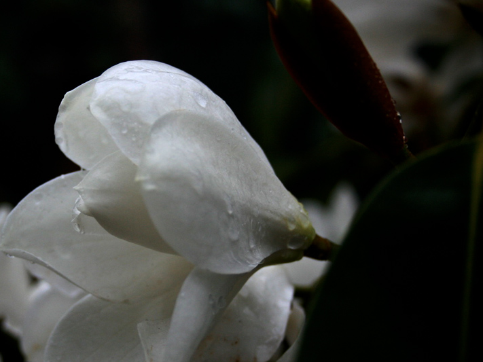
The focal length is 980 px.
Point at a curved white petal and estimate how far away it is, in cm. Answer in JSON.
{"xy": [86, 246], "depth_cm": 14.6}
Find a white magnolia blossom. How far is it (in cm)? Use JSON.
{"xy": [157, 236], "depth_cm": 13.6}
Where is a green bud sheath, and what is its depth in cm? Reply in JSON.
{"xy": [335, 69], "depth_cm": 14.9}
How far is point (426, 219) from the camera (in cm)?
12.9
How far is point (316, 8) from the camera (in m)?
0.149
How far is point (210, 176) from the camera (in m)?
0.130
